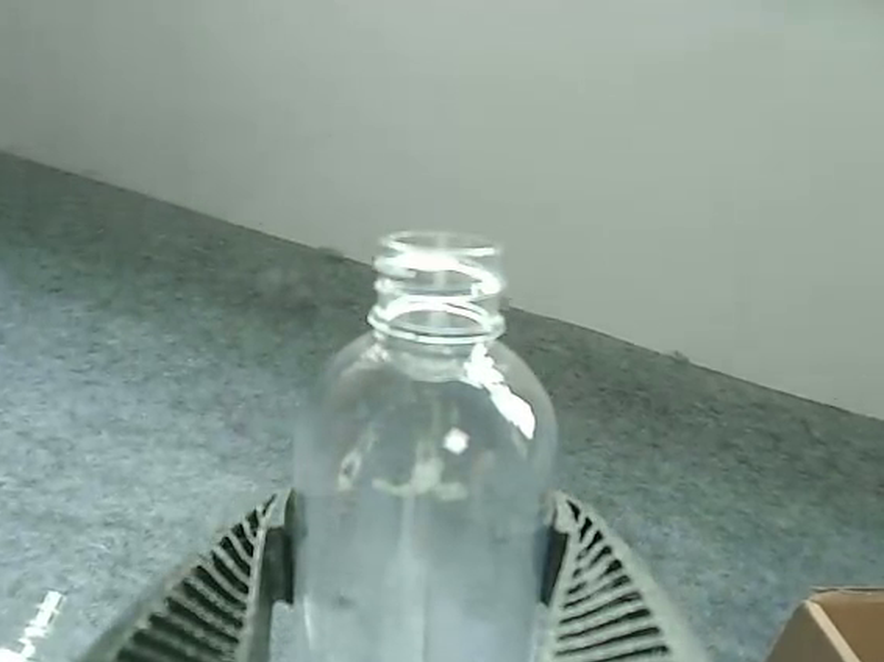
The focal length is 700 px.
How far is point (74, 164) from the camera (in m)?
0.575
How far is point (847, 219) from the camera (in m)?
0.372
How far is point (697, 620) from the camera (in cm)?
26.6
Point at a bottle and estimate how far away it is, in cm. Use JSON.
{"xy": [427, 441], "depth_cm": 10.7}
